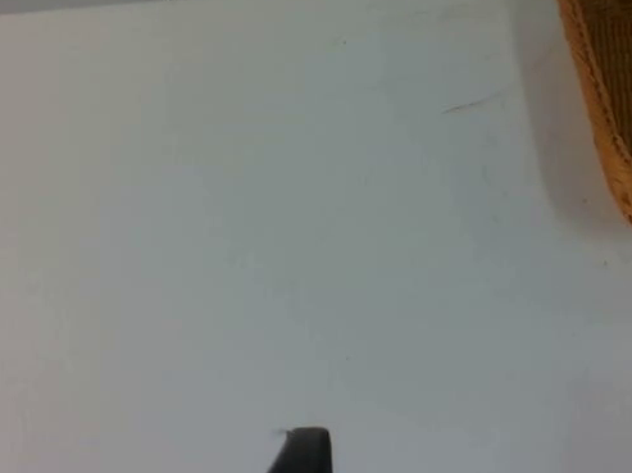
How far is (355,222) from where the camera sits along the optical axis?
548 mm

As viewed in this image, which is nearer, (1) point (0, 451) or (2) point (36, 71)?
(1) point (0, 451)

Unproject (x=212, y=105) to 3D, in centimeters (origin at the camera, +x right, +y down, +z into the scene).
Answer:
(-8.4, -10.6, 64.7)

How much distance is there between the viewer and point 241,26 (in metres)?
0.723

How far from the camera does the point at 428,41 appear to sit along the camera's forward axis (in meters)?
0.692

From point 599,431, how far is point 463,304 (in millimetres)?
112

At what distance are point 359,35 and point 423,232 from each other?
0.801ft

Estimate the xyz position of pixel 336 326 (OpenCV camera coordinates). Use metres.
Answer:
(0.013, 0.056, 0.488)

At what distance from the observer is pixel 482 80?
25.63 inches

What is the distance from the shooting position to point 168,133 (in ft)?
2.050

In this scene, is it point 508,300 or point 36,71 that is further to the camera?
point 36,71

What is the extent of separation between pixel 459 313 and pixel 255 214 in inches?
6.41

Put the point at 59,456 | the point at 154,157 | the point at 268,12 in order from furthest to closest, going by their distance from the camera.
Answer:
the point at 268,12, the point at 154,157, the point at 59,456

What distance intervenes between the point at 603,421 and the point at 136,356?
276 mm

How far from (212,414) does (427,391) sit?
125mm

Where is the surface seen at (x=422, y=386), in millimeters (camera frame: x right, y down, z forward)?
(62, 88, 455)

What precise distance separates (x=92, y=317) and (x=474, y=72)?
0.366m

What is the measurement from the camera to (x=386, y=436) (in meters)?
0.435

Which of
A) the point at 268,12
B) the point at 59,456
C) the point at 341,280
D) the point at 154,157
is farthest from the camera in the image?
the point at 268,12

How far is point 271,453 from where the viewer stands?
0.433 m

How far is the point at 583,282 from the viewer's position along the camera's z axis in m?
0.500

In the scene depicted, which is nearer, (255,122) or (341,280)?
(341,280)

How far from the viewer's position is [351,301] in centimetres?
50.1
